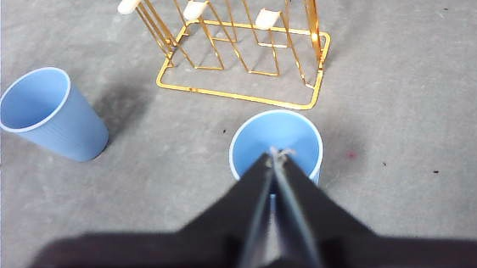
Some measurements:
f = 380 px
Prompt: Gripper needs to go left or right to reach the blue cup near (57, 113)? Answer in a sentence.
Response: To reach the blue cup near (57, 113), the hand has to go left.

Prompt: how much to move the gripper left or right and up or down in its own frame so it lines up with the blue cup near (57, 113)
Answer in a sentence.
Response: To center the blue cup near (57, 113) on the tool axis, the gripper moves 23.1 centimeters left and 9.9 centimeters down.

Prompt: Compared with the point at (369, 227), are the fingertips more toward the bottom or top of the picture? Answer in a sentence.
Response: The fingertips are nearer the top of the picture than the point at (369, 227).

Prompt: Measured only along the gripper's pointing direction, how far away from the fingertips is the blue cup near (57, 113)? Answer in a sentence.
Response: The remaining forward travel before the fingers are even with the blue cup near (57, 113) is 26.1 centimeters.

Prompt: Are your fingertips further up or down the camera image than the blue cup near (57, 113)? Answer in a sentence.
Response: The fingertips are further down in the camera image.

